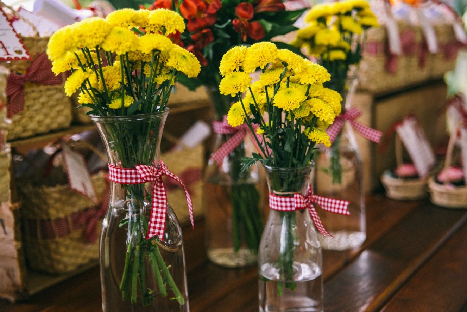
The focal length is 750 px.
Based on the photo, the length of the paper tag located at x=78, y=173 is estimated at 9.9 centimetres.
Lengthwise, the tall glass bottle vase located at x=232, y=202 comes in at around 25.9 centimetres.
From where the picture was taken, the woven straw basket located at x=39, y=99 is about 101.5 centimetres away.
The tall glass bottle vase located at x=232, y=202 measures 8.2 centimetres across.
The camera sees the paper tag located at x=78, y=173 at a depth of 105.5 centimetres.
